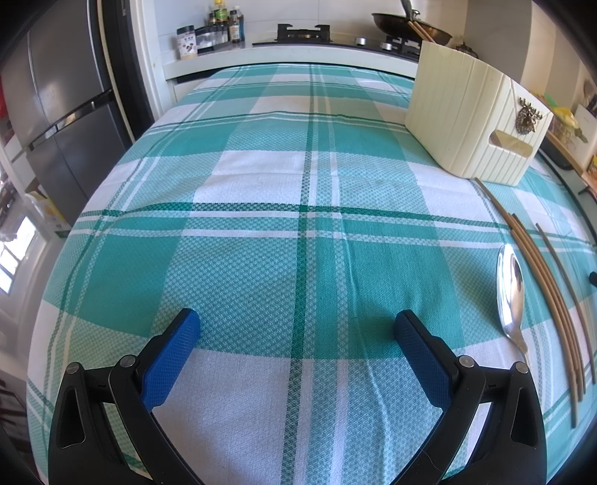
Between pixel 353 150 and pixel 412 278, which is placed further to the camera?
pixel 353 150

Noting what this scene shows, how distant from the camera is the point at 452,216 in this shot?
0.16 metres

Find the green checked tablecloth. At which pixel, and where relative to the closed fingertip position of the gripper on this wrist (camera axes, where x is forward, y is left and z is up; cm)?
(298, 208), offset (2.5, -0.2, 6.1)

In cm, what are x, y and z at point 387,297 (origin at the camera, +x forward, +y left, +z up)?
(11.8, -5.0, -2.8)

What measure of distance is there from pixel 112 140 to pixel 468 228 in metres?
0.93

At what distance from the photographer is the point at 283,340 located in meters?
0.10

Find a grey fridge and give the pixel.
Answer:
(56, 104)

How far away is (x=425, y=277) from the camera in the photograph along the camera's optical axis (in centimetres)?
12.5

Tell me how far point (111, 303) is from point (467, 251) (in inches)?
9.86

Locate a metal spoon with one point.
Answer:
(510,294)

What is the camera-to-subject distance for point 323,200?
0.16 meters

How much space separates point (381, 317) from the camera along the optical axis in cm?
11.2

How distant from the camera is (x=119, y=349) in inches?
3.71

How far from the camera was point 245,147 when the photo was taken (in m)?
0.20

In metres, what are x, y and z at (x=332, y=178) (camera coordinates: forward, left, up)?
(0.175, -0.028, 0.054)

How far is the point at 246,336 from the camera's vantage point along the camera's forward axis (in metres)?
0.11

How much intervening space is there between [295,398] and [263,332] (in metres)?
0.04

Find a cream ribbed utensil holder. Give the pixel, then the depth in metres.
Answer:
(474, 119), 0.137 metres

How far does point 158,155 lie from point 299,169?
0.523 ft

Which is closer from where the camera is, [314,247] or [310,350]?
[310,350]

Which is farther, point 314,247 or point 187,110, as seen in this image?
point 187,110
